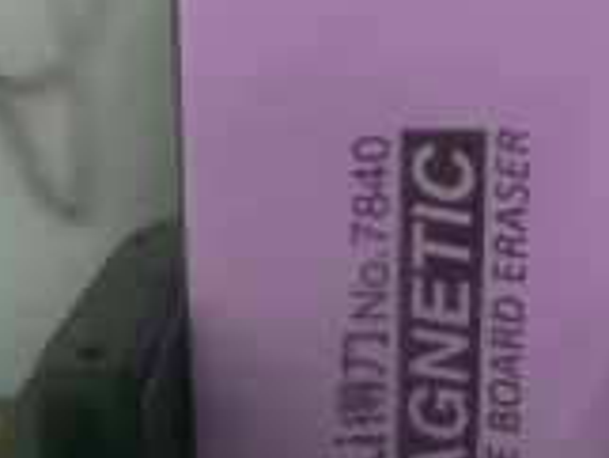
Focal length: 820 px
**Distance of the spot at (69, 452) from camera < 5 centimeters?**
no

